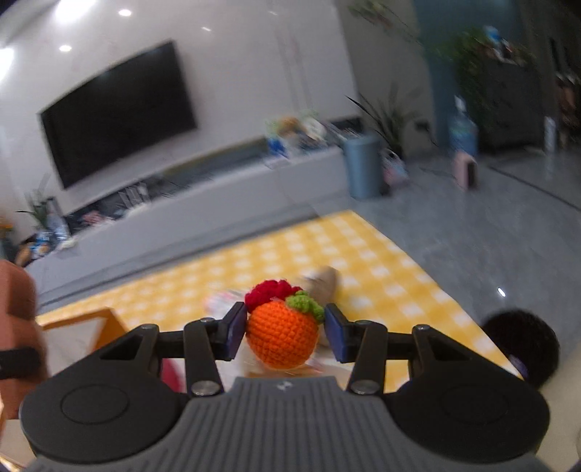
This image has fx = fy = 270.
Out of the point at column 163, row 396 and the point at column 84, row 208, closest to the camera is the point at column 163, row 396.
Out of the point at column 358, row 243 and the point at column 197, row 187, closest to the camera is the point at column 358, row 243.
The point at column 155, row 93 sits 1.44 m from the camera.
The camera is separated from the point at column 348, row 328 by 0.10 m.
